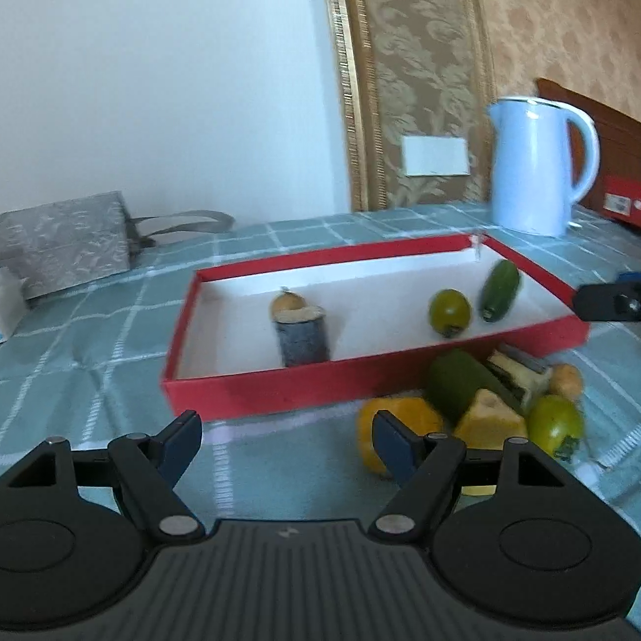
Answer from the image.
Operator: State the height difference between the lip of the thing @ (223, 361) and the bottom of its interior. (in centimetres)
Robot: About 3.1cm
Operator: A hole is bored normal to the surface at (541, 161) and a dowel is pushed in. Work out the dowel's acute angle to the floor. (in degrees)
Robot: About 8 degrees
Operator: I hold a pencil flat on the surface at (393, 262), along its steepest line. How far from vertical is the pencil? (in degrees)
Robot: About 20 degrees
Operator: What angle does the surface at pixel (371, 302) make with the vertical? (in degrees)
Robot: About 89 degrees
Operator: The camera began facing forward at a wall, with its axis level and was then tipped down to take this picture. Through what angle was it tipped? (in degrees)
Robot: About 29 degrees
